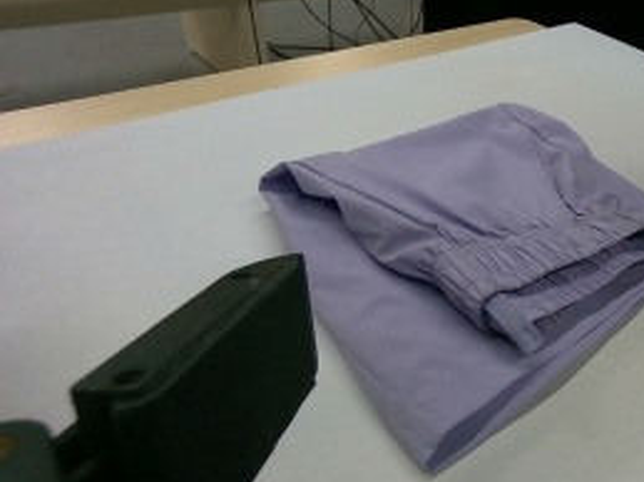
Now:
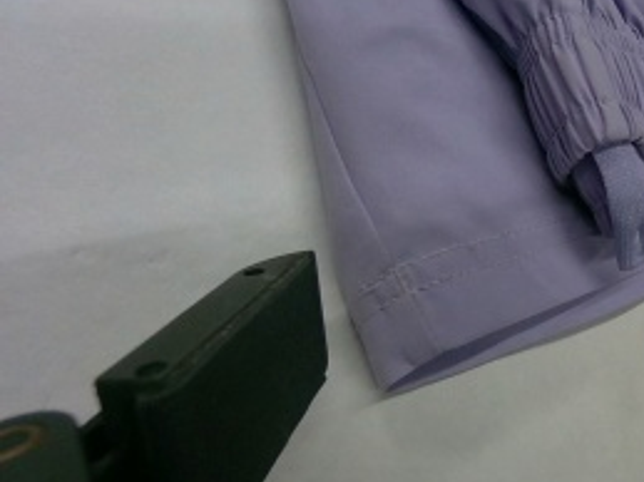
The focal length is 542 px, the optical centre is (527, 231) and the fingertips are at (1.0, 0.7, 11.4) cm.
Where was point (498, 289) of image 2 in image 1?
[465, 394]
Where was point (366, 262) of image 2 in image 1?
[394, 411]
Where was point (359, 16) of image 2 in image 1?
[352, 306]
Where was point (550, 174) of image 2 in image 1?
[479, 329]
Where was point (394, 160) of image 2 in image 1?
[390, 359]
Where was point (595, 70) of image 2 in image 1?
[466, 270]
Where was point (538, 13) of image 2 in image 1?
[431, 260]
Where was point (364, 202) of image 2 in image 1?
[383, 385]
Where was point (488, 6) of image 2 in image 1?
[411, 269]
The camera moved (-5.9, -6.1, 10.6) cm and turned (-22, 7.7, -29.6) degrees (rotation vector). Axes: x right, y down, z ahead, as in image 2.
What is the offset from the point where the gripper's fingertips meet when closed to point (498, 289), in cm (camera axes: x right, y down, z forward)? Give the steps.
Same point in image 1: (465, 394)
Lens distortion: small
Corrected for the turn = (465, 394) rotated by (22, -7.7, 29.6) degrees = (374, 121)
Disparity in y = 121 - 289 = -168 px
Pixels from centre = 121 - 231 = -110 px
Depth = (focal length * move down - pixels from centre * move ahead) / disparity = (542 * (-6.1) - (-110) * 10.6) / (-168) = (-3306.2 - (-1166)) / (-168) = -2140.2 / (-168) = 12.7 cm
Right of the camera = (x - centre x) * depth / focal length = (498 - 527) * 12.7 / 542 = -0.7 cm
Down from the camera = (y - centre y) * depth / focal length = (289 - 231) * 12.7 / 542 = 1.4 cm
From the fingertips = (right, down, depth) - fingertips = (-0.7, 1.4, 12.7) - (1.0, 0.7, 11.4) = (-1.7, 0.7, 1.3) cm
Is that point where the fingertips would close? maybe
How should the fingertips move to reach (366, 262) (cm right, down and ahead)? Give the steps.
Same point in image 1: (394, 411)
Lens distortion: small
Corrected for the turn = (394, 411) rotated by (22, -7.7, 29.6) degrees = (299, 99)
Disparity in y = 99 - 262 = -163 px
Pixels from centre = 99 - 231 = -132 px
Depth = (focal length * move down - pixels from centre * move ahead) / disparity = (542 * (-6.1) - (-132) * 10.6) / (-163) = (-3306.2 - (-1399.2)) / (-163) = -1907 / (-163) = 11.7 cm
Right of the camera = (x - centre x) * depth / focal length = (366 - 527) * 11.7 / 542 = -3.5 cm
Down from the camera = (y - centre y) * depth / focal length = (262 - 231) * 11.7 / 542 = 0.7 cm
From the fingertips = (right, down, depth) - fingertips = (-3.5, 0.7, 11.7) - (1.0, 0.7, 11.4) = (-4.5, 0.0, 0.3) cm
Is that point where the fingertips would close? maybe
